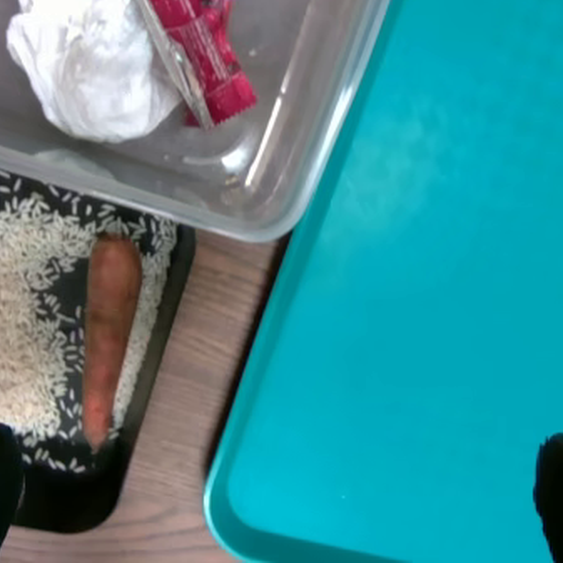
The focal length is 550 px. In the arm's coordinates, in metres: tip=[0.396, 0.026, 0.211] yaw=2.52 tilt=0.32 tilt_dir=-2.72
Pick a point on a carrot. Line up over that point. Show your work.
Carrot: at (114, 281)
Going straight down, the gripper lands at: (215, 255)
Offset right in the image ≈ -0.052 m
Offset up in the image ≈ -0.009 m
Image right, in the arm's axes = (cos(yaw), sin(yaw)) = (cos(2.52), sin(2.52)) = (-0.813, 0.582)
Image up, in the arm's axes = (-sin(yaw), cos(yaw)) = (-0.582, -0.813)
Move = offset right × image right + offset up × image up = -0.052 × (-0.813, 0.582) + (-0.009) × (-0.582, -0.813) = (0.048, -0.023) m
Goal = tip + move = (0.396, 0.026) + (0.048, -0.023) = (0.444, 0.003) m
Distance to move = √(0.048² + (-0.023)²) = 0.053 m
Lined up already (within 0.02 m)? 0.053 ≥ 0.02, so no
